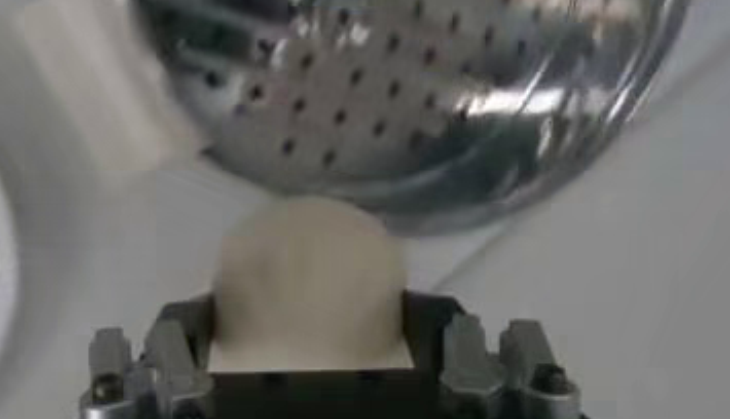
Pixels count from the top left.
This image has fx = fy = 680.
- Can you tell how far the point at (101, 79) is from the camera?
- It's roughly 0.254 metres from the lens.
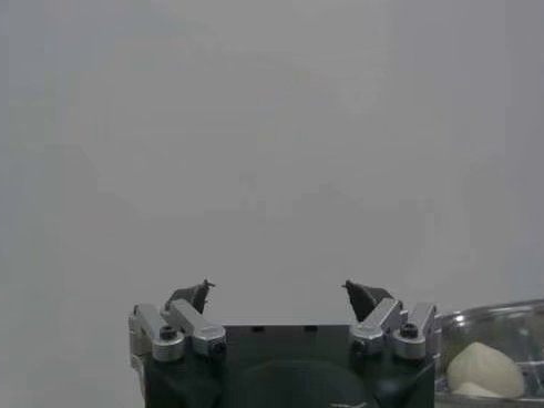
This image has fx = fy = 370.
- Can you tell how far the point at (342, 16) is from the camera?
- It's roughly 0.671 metres from the lens.
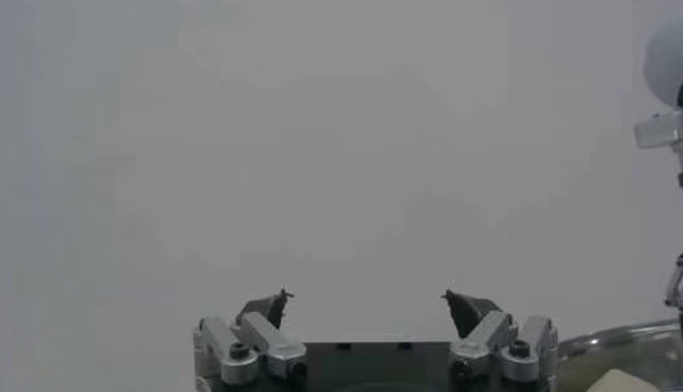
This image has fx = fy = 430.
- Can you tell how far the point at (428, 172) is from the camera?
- It's roughly 0.652 metres from the lens.
